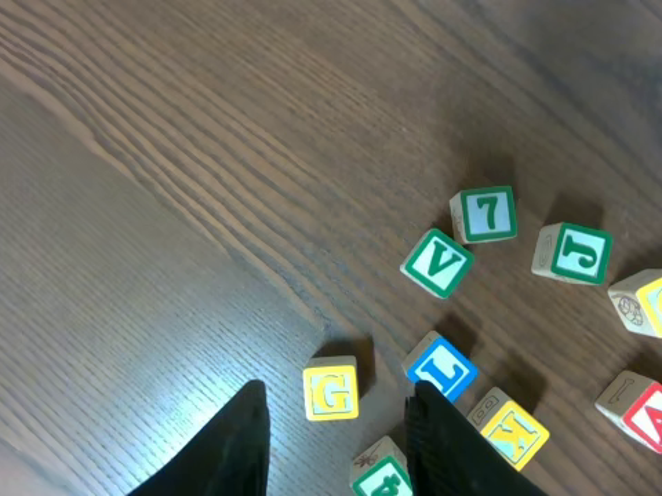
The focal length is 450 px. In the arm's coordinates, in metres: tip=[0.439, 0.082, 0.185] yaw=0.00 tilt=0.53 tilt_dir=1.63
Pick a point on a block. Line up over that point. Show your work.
Block: pixel (654, 296)
Where the gripper would land: (341, 324)
Gap right in the image ≈ 0.174 m
Gap up in the image ≈ 0.021 m
Image right, in the arm's axes = (cos(yaw), sin(yaw)) = (cos(0.00), sin(0.00)) = (1.000, 0.000)
Image up, in the arm's axes = (-sin(yaw), cos(yaw)) = (0.000, 1.000)
Move = gap right × image right + gap up × image up = 0.174 × (1.000, 0.000) + 0.021 × (0.000, 1.000) = (0.174, 0.021) m
Goal = tip + move = (0.439, 0.082) + (0.174, 0.021) = (0.613, 0.103) m
Length of the move = √(0.174² + 0.021²) = 0.175 m
Lined up already (within 0.02 m)? 0.175 ≥ 0.02, so no
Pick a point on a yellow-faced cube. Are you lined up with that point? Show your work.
Yellow-faced cube: pixel (328, 372)
Where the gripper would land: (341, 324)
Gap right in the image ≈ -0.006 m
Gap up in the image ≈ -0.025 m
Image right, in the arm's axes = (cos(yaw), sin(yaw)) = (cos(0.00), sin(0.00)) = (1.000, 0.000)
Image up, in the arm's axes = (-sin(yaw), cos(yaw)) = (0.000, 1.000)
Move = gap right × image right + gap up × image up = -0.006 × (1.000, 0.000) + (-0.025) × (0.000, 1.000) = (-0.006, -0.025) m
Goal = tip + move = (0.439, 0.082) + (-0.006, -0.025) = (0.433, 0.057) m
Length of the move = √((-0.006)² + (-0.025)²) = 0.026 m
Lined up (within 0.02 m)? 0.026 ≥ 0.02, so no
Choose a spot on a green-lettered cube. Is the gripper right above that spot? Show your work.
Green-lettered cube: pixel (439, 261)
Where the gripper would land: (341, 324)
Gap right in the image ≈ 0.056 m
Gap up in the image ≈ 0.040 m
Image right, in the arm's axes = (cos(yaw), sin(yaw)) = (cos(0.00), sin(0.00)) = (1.000, 0.000)
Image up, in the arm's axes = (-sin(yaw), cos(yaw)) = (0.000, 1.000)
Move = gap right × image right + gap up × image up = 0.056 × (1.000, 0.000) + 0.040 × (0.000, 1.000) = (0.056, 0.040) m
Goal = tip + move = (0.439, 0.082) + (0.056, 0.040) = (0.495, 0.122) m
Length of the move = √(0.056² + 0.040²) = 0.069 m
Lined up (within 0.02 m)? 0.069 ≥ 0.02, so no
